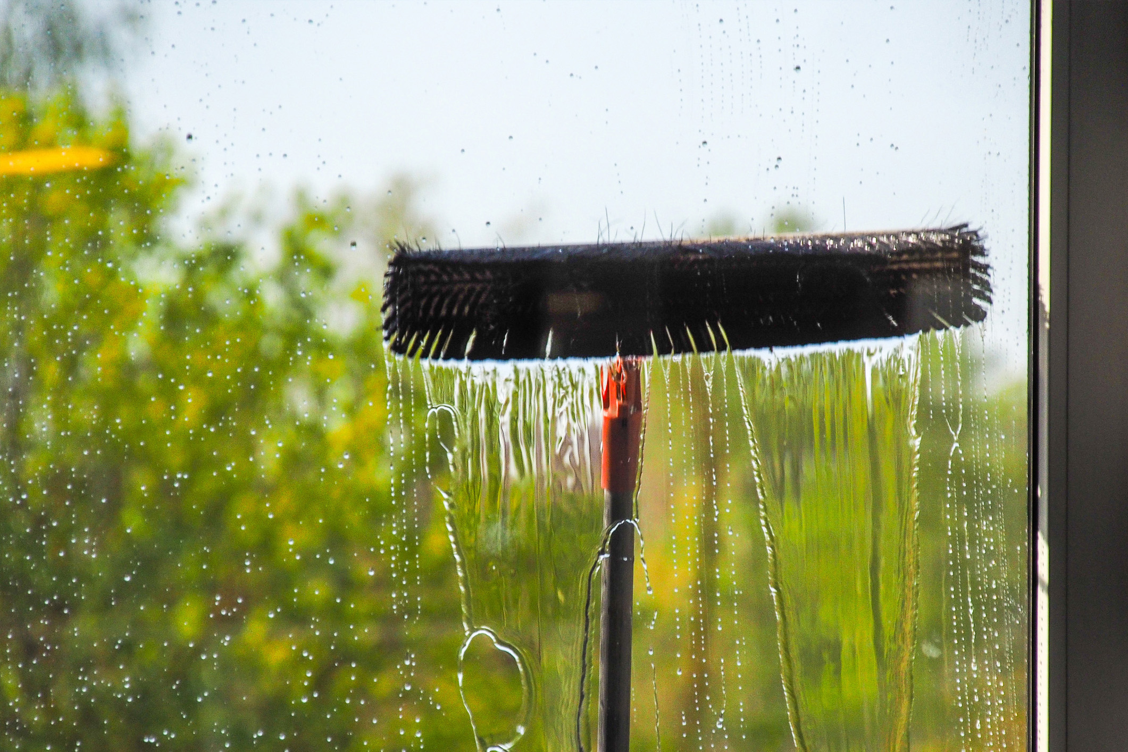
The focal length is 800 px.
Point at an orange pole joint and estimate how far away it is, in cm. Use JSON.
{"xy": [621, 424], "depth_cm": 55.2}
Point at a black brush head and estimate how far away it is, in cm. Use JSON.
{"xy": [681, 293], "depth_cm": 52.4}
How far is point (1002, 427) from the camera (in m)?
0.60
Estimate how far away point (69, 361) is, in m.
0.52
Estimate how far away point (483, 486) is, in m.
0.54
